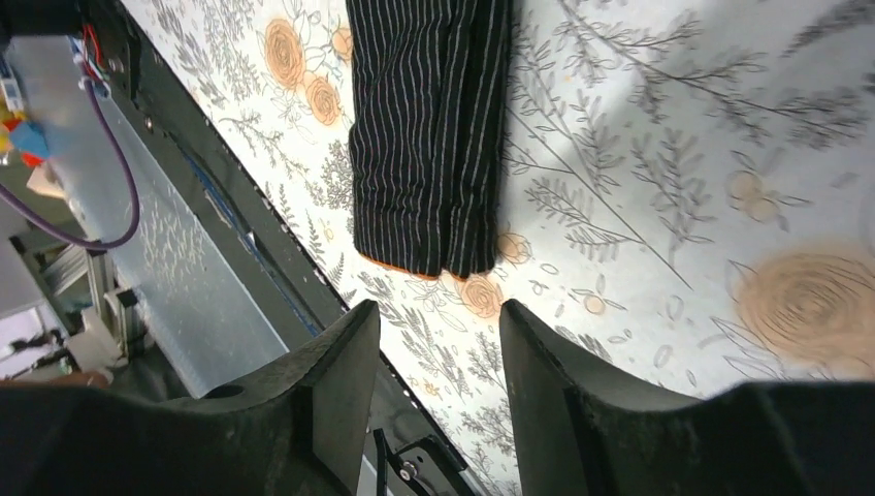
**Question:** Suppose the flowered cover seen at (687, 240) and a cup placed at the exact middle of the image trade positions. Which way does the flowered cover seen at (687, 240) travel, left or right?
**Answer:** left

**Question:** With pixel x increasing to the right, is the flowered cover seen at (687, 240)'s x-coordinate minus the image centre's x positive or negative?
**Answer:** positive

